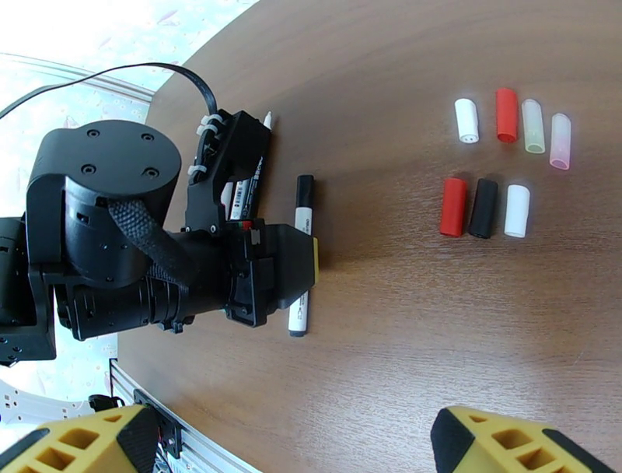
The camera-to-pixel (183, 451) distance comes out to 0.420 metres.
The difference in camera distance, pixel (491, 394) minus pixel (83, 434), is 0.111 metres.
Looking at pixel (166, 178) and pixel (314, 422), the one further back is pixel (314, 422).
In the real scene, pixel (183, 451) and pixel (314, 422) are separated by 0.293 metres, point to point.
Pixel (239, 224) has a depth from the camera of 0.214 metres.
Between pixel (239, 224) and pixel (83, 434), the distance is 0.168 metres.
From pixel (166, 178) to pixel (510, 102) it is 0.217 metres.
